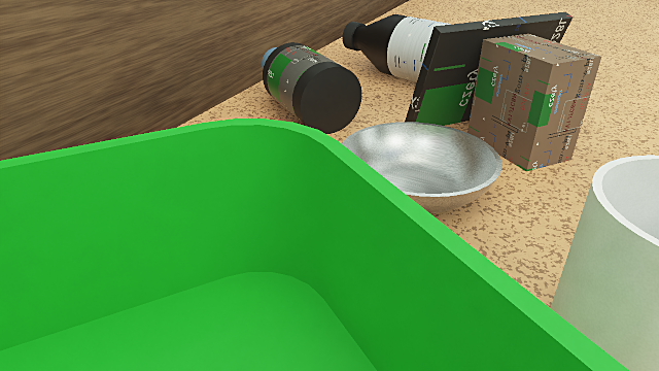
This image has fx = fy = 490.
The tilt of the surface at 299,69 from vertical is 52°.
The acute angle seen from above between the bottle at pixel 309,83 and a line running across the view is 62°.
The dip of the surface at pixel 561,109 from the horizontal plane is 90°.
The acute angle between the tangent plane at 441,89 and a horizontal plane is 73°.
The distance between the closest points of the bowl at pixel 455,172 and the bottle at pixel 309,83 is 55 mm.
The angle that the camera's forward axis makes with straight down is 59°.
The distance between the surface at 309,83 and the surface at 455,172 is 127 mm.
